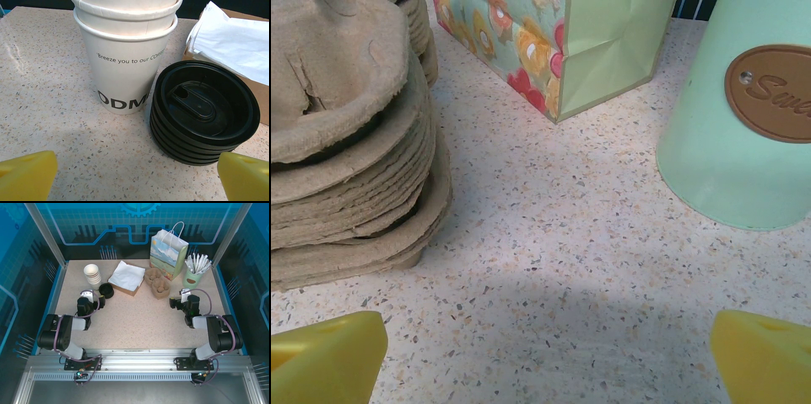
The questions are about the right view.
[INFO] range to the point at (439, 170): 13.9 centimetres
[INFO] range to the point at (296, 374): 6.3 centimetres
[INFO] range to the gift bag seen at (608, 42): 22.8 centimetres
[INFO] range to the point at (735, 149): 16.7 centimetres
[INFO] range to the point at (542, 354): 15.4 centimetres
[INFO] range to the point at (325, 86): 14.9 centimetres
